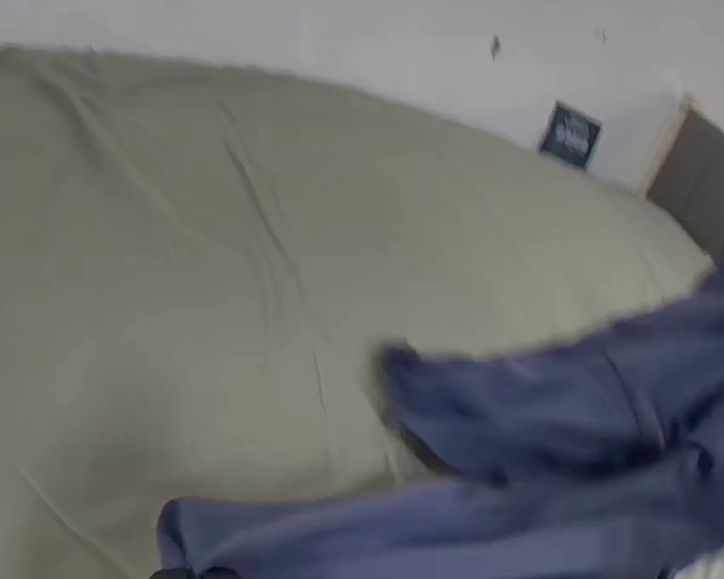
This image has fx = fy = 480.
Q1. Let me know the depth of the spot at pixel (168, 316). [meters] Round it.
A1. 0.32m

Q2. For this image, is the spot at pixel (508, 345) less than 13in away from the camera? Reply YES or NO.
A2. NO

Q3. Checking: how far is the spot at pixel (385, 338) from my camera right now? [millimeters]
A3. 387mm

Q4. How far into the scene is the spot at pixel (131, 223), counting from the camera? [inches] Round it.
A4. 15in

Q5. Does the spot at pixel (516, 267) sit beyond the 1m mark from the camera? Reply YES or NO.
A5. NO

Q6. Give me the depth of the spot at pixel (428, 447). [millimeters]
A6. 317mm

